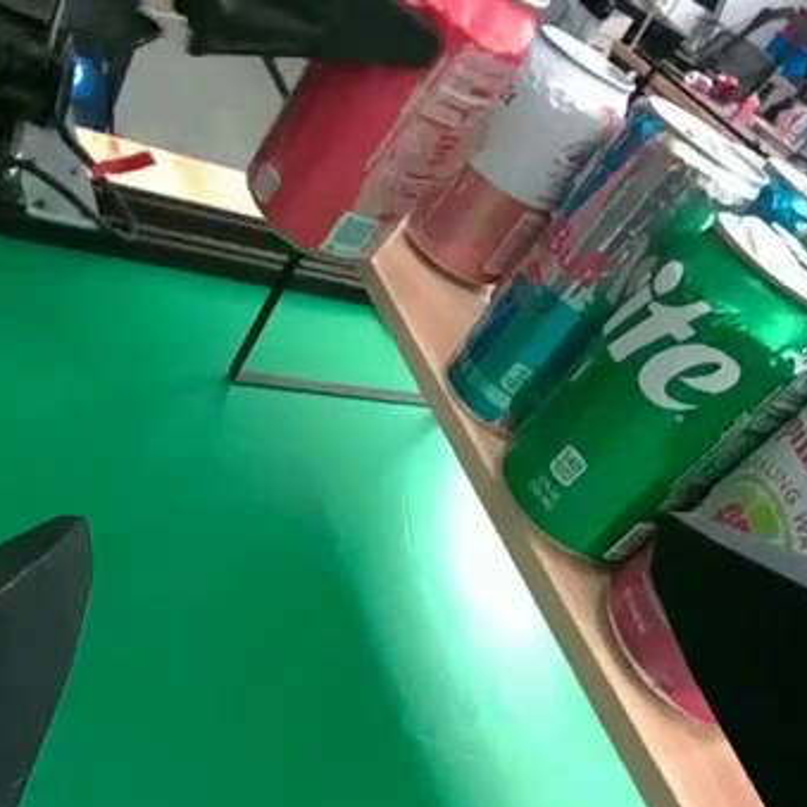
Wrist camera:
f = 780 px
(1) To correct an aim that landed on the green can located at (720,346) when the pink-white can located at (477,224) was the target, which way in the image should it move, right or left?
Solution: left
(2) If the robot must leave behind whichever item appears nearer the bottom of the photo, which of the green can located at (720,346) or the pink-white can located at (477,224) does it take?
Solution: the pink-white can
(3) Suppose a robot drags the green can located at (720,346) a little to the right. Relative to the image, is that away from the centre or toward the centre?
Solution: away from the centre
(4) With depth measured from the camera, does `depth(the pink-white can located at (477,224)) < depth(the green can located at (720,346))` hold?
Solution: no
(5) If the pink-white can located at (477,224) stays put and the blue can located at (667,177) is nudged so they touch, which way is the blue can located at (667,177) nudged, left or right, as the camera sees it?
Solution: left
(6) Which of the green can located at (720,346) or the pink-white can located at (477,224) would a wiper moving downward from the image's top border reach sooner?
Solution: the pink-white can
